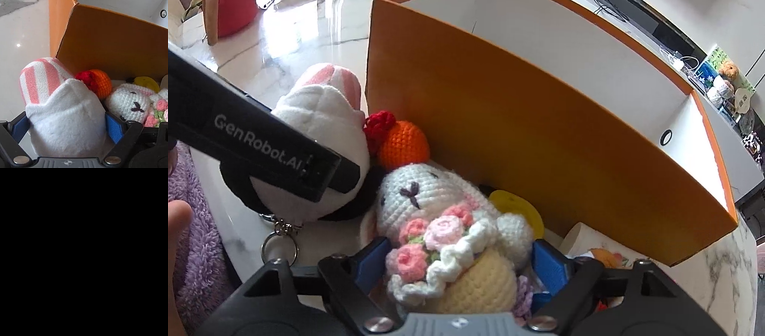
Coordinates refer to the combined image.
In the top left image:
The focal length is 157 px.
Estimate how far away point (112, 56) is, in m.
0.18
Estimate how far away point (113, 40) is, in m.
0.16
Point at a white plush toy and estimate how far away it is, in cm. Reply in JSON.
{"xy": [67, 117], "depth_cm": 11.5}
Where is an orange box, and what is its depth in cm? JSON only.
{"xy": [125, 42], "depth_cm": 16.3}
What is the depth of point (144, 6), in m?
0.35
